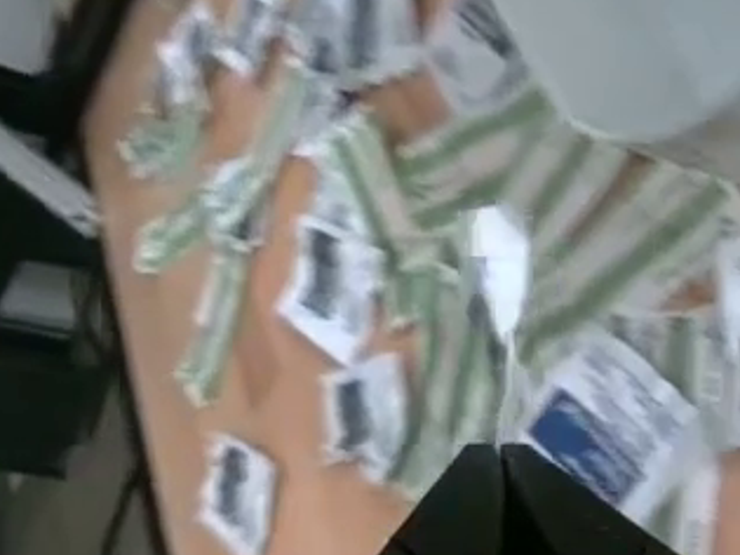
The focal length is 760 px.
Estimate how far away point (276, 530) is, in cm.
33.4
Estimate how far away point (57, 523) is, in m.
2.768
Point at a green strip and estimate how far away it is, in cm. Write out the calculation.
Pixel: (595, 297)
Edges: (522, 355), (723, 193)
Apparent size = √((723 − 522)² + (355 − 193)²) = 258 px
Real size ≈ 7.6 cm
Depth = focal length × real size / apparent size = 760 × 7.6 / 258 = 22.4 cm
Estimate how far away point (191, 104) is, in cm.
44.0
